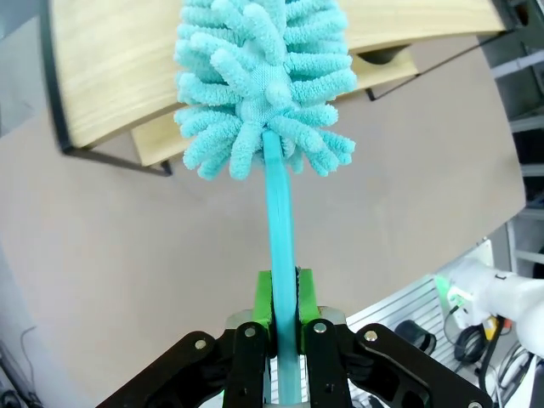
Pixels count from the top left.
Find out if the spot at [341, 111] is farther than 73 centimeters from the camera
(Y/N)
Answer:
N
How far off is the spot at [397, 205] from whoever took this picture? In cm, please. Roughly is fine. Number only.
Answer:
57
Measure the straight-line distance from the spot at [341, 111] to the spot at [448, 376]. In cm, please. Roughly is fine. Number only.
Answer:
53
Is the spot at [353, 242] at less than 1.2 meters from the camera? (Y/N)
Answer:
Y
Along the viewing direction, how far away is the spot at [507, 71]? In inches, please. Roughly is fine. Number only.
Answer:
58
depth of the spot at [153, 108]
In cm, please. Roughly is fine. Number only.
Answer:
17
